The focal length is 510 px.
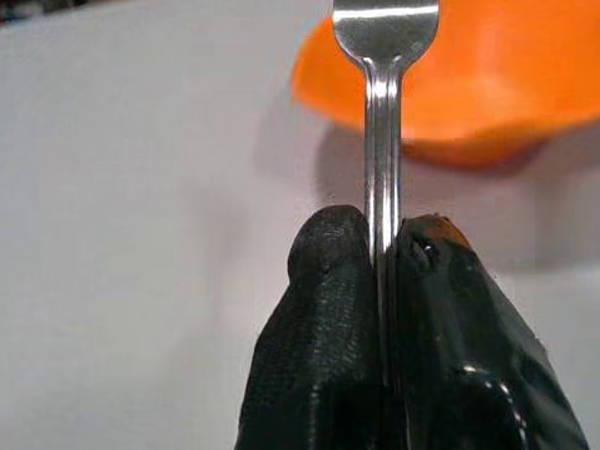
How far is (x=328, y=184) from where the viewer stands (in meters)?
0.300

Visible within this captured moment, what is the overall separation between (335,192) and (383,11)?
181 mm

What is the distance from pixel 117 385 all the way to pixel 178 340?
1.22 inches

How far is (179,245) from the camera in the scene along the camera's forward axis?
29.1 centimetres

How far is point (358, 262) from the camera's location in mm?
82

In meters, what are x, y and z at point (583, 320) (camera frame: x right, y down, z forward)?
(0.118, 0.040, 0.208)

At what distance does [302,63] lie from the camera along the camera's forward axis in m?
0.292

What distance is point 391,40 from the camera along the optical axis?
0.114m

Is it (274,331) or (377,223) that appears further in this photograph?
(377,223)

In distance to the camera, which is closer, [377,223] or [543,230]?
[377,223]

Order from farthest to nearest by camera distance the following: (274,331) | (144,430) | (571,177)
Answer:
1. (571,177)
2. (144,430)
3. (274,331)

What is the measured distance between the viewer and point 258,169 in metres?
0.323

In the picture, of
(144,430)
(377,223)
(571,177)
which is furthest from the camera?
(571,177)

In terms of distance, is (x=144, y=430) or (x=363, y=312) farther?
(x=144, y=430)

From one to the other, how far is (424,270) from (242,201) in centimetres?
23.8

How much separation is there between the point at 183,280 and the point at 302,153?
11.0 cm

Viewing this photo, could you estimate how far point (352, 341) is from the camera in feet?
0.212

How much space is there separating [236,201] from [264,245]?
1.71 inches

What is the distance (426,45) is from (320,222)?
49mm

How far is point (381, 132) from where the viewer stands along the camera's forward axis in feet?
0.347

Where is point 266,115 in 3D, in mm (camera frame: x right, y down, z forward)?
(-24, -78, 365)

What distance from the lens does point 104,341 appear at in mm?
254

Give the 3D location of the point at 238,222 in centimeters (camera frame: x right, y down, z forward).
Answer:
(-3.5, -0.1, 29.4)
